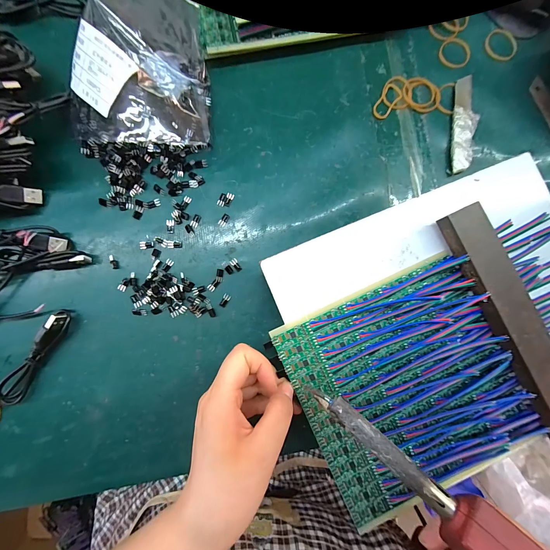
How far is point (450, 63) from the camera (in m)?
0.27
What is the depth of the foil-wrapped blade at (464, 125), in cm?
26.7
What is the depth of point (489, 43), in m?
0.28
